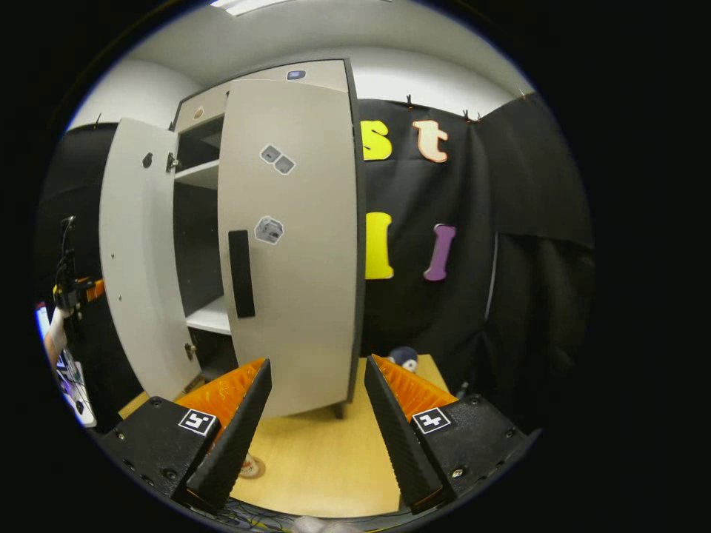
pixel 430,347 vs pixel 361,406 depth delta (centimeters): 53.9
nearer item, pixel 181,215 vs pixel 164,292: pixel 164,292
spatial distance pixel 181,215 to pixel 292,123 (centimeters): 47.4
